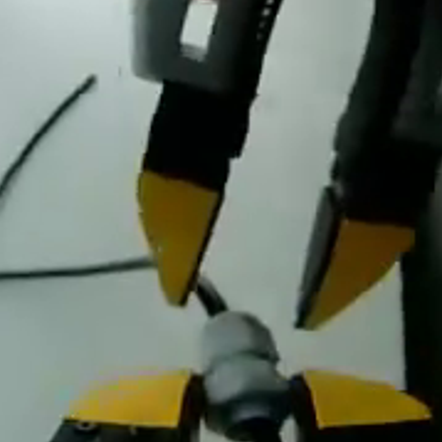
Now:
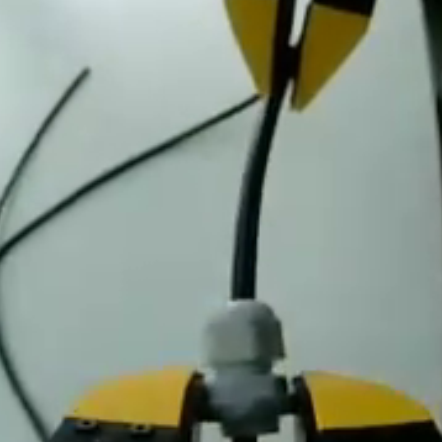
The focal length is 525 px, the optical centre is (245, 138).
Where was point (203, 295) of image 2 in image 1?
[152, 323]
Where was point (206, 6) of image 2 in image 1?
hidden
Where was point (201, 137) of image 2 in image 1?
hidden
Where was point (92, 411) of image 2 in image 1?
on the gripper
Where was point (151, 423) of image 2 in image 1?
on the gripper
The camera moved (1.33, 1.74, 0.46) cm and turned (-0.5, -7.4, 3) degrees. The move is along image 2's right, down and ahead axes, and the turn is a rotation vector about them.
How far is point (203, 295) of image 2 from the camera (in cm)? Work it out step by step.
In image 1: (152, 323)
Lens distortion: too large to triangulate
Estimated depth ≈ 29.3 cm
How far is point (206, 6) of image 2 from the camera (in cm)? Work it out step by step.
In image 1: hidden, so can't triangulate
Estimated depth ≈ 50.8 cm
